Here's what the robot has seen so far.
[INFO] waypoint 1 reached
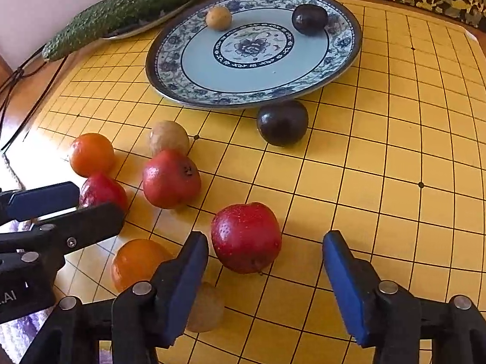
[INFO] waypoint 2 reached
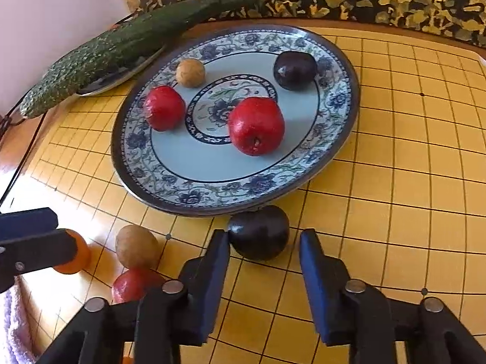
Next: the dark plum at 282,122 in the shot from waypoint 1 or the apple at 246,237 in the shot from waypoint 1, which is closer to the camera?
Closer: the apple
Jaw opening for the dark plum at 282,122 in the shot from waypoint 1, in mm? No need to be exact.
Close to 29 mm.
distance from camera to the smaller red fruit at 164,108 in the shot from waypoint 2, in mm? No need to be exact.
160 mm, roughly.
